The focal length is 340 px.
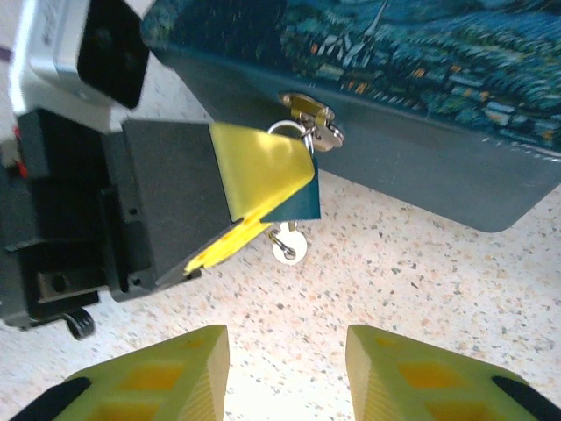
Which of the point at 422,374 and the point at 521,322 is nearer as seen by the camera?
the point at 422,374

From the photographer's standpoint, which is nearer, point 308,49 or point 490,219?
point 308,49

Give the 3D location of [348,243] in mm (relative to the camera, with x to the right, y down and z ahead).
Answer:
(39, 17, 199)

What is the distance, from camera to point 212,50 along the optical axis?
0.435ft

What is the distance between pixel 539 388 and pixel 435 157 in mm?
128

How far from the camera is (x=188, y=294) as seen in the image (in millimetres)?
233

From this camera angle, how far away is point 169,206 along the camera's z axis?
0.383ft

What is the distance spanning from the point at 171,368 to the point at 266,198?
2.49 inches

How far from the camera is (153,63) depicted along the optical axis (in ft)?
0.90

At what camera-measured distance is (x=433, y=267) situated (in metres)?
0.18

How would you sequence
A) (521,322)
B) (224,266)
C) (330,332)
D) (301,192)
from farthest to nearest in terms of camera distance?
(224,266), (330,332), (521,322), (301,192)

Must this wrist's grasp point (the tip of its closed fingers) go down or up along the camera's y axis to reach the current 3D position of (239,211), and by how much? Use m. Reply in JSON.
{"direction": "up", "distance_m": 0.035}

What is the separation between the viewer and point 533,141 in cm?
8.8

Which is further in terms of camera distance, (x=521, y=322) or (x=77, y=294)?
(x=521, y=322)

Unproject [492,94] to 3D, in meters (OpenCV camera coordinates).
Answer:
(0.058, -0.033, 0.093)

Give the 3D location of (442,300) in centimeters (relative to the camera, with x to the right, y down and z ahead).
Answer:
(8.3, 4.5, 17.7)

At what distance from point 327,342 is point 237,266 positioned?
7.2 cm

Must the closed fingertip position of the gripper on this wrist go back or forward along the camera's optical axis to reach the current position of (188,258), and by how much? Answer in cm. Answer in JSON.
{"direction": "forward", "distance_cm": 2.2}

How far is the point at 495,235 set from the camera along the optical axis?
173 millimetres

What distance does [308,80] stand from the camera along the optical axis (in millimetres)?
116

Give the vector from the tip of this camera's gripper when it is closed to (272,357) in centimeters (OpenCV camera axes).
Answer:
(-0.7, 5.2, 11.3)

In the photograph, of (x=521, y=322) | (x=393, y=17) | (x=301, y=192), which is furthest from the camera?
(x=521, y=322)

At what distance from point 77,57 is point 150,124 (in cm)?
4.1

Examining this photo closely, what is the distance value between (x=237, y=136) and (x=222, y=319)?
14.2 centimetres

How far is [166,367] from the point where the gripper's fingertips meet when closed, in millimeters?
33

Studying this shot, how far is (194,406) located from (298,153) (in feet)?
0.30

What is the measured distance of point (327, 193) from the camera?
0.21 m
